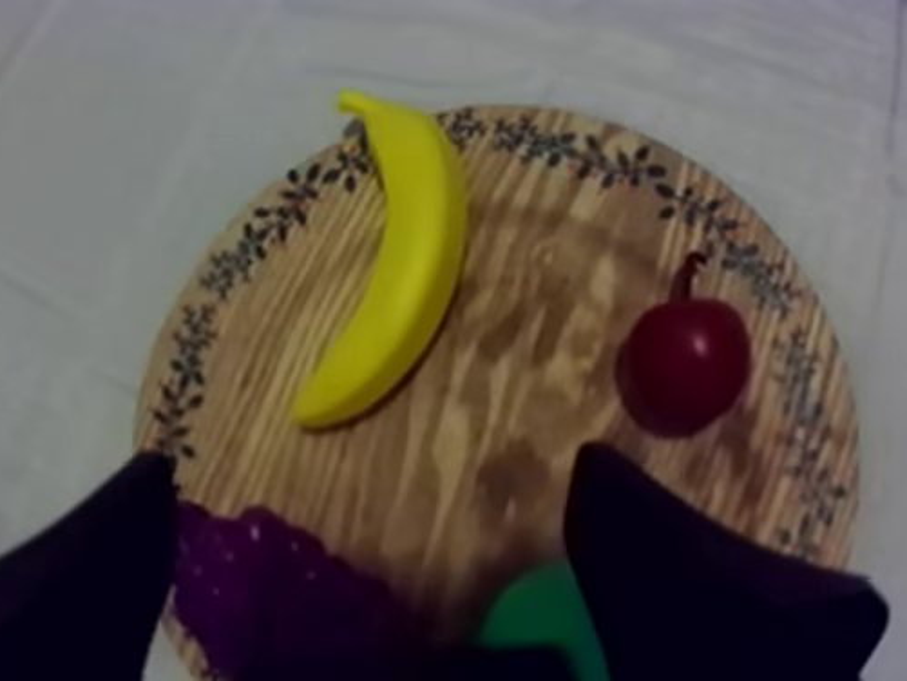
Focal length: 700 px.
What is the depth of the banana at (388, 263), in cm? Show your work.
Physical size: about 13.4 cm
Edge pixels: (367, 408), (411, 109)
Apparent size = sqrt((411 - 367)^2 + (408 - 109)^2) = 302 px
Depth = focal length * physical size / apparent size = 700 * 13.4 / 302 = 31.1 cm
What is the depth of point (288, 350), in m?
0.336
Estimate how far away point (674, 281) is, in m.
0.277
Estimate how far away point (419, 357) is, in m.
0.311
